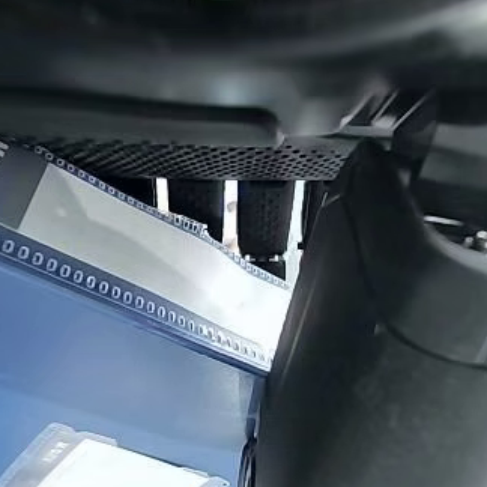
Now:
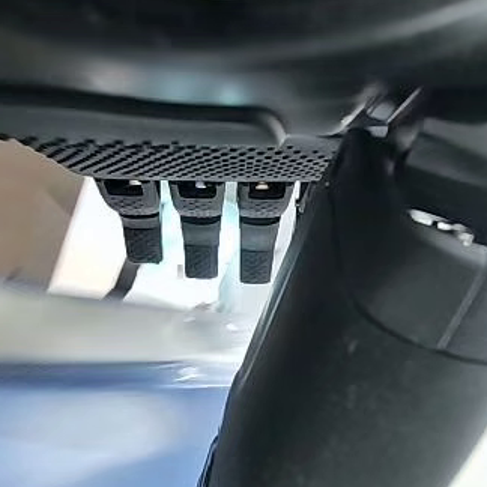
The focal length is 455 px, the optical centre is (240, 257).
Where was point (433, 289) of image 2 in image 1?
on the gripper
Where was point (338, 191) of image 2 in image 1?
on the gripper
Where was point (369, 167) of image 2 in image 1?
on the gripper
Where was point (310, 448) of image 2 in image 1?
on the gripper
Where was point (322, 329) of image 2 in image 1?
on the gripper
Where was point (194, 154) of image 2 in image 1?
on the gripper
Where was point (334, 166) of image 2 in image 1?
on the gripper
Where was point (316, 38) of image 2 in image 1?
on the gripper
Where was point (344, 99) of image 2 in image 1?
on the gripper
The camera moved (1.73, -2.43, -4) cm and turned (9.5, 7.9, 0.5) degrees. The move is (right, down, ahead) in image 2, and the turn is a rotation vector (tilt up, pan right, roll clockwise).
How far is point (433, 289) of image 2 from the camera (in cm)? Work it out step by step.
In image 1: it moves with the camera, so can't triangulate
Depth by eye: about 6.0 cm
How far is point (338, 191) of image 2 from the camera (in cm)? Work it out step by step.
In image 1: it moves with the camera, so can't triangulate
Depth by eye: about 6.6 cm
